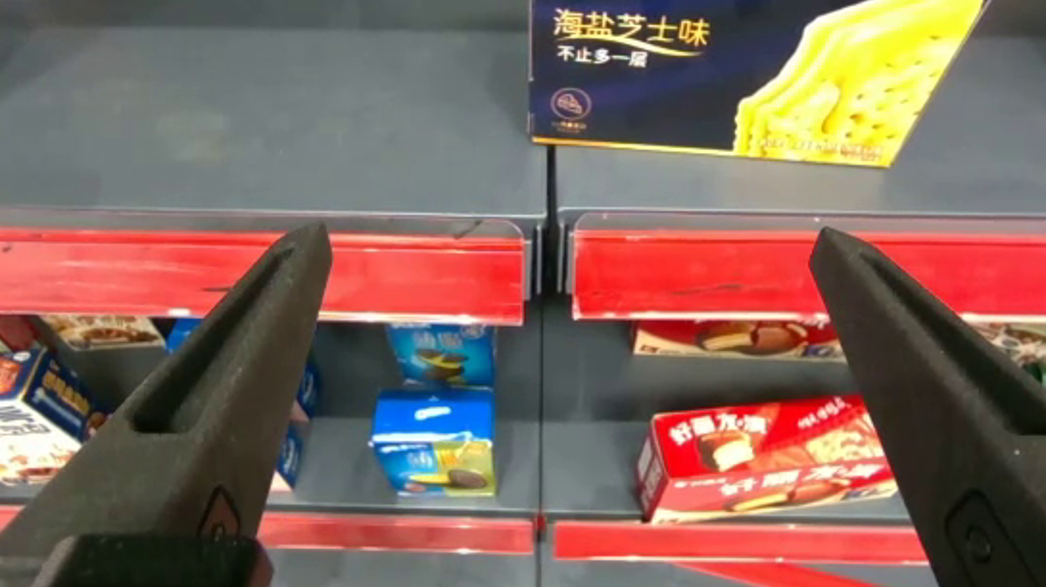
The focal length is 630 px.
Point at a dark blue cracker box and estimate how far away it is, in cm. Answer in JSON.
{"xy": [785, 35], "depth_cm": 23.0}
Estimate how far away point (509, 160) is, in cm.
28.0
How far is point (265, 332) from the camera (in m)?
0.093
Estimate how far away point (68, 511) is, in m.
0.066
